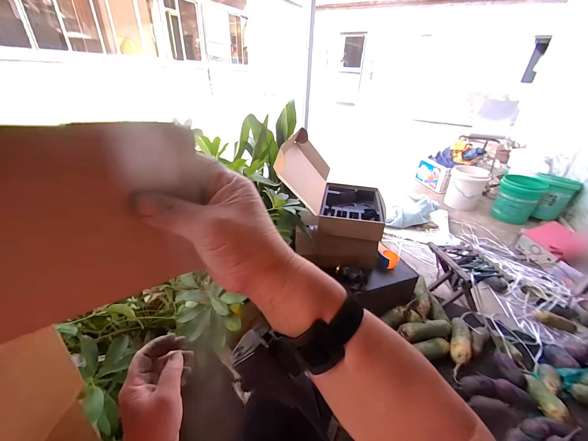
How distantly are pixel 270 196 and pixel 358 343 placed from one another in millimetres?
498

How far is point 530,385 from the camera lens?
33.78 inches

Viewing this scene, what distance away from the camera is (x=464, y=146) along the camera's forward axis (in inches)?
83.43

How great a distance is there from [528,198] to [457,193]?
0.440 meters

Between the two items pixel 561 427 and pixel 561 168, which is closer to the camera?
pixel 561 427

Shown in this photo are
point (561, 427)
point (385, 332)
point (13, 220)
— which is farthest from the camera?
point (561, 427)

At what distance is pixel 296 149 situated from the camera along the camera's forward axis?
121.6 cm

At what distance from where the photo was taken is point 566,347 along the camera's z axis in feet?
3.124

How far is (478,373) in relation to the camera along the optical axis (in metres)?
0.941

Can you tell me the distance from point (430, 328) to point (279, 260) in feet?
3.472

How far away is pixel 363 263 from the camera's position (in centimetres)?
110.3

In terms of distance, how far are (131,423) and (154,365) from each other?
0.068 meters

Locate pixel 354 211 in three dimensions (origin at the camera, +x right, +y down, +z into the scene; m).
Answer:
(0.258, -0.039, 1.099)

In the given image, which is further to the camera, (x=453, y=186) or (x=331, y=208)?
(x=453, y=186)

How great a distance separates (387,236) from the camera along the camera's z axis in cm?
174.7

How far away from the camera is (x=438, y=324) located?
39.77 inches

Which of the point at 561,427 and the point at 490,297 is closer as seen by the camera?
the point at 561,427

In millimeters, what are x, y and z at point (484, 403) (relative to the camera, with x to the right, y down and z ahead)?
(625, 599, 845)

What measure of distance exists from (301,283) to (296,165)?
3.290ft

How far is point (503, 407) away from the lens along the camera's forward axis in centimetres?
82.8

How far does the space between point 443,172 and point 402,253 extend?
3.531ft

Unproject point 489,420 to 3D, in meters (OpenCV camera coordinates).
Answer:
(0.635, 0.651, 0.836)

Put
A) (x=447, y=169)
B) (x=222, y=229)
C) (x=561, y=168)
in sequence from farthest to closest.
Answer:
(x=447, y=169) > (x=561, y=168) > (x=222, y=229)
